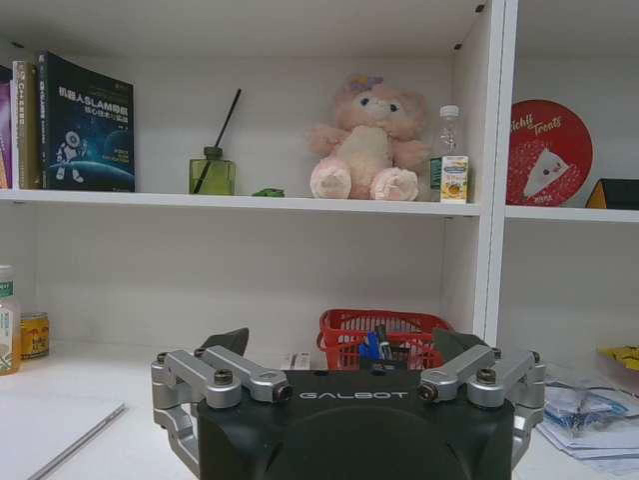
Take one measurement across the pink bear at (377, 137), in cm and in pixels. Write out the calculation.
Actual span ≈ 21.9 cm
Edge pixels: (311, 136), (416, 139)
Apparent span = sqrt((416 - 311)^2 + (139 - 136)^2) = 105 px
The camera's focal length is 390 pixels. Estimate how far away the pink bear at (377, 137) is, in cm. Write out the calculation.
Depth = focal length * actual span / apparent span = 390 * 21.9 / 105 = 81.3 cm
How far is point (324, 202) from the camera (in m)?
0.637
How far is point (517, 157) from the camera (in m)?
0.766
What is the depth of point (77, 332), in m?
0.941
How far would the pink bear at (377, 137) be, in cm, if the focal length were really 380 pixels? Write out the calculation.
Depth = focal length * actual span / apparent span = 380 * 21.9 / 105 = 79.3 cm
